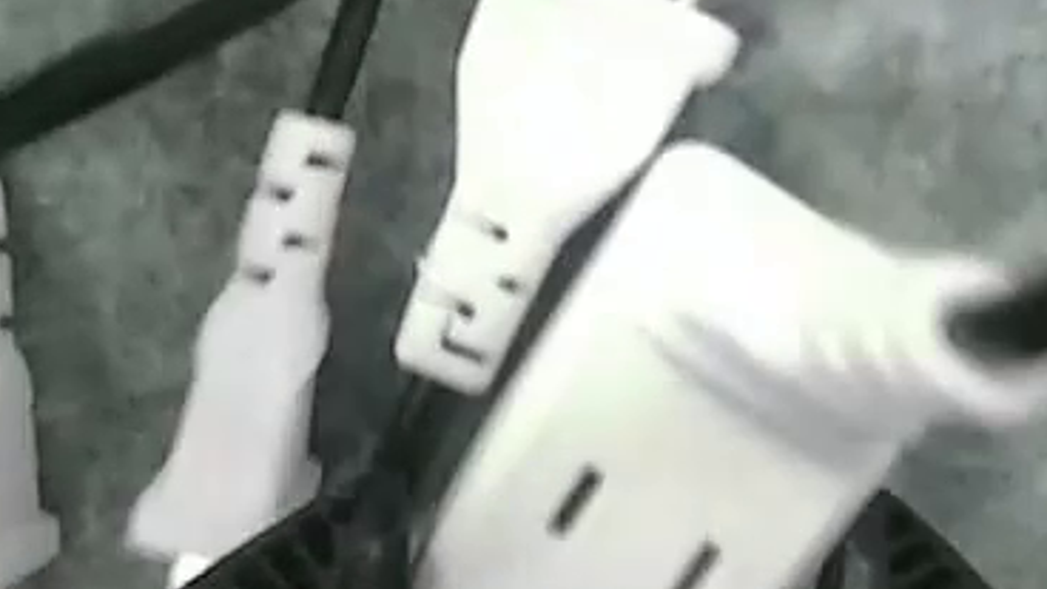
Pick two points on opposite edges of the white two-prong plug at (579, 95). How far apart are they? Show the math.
True span ~ 2.1 cm
Opposite edges: (457, 71), (678, 115)
Span in pixels = sqrt((678 - 457)**2 + (115 - 71)**2) = 225 px
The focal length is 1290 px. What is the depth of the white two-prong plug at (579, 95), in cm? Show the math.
Depth = focal length * true span / span in pixels = 1290 * 2.1 / 225 = 12.0 cm
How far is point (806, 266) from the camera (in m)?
0.111
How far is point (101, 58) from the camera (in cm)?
12.6
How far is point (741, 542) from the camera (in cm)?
11.8
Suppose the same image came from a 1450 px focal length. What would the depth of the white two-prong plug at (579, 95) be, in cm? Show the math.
Depth = focal length * true span / span in pixels = 1450 * 2.1 / 225 = 13.5 cm
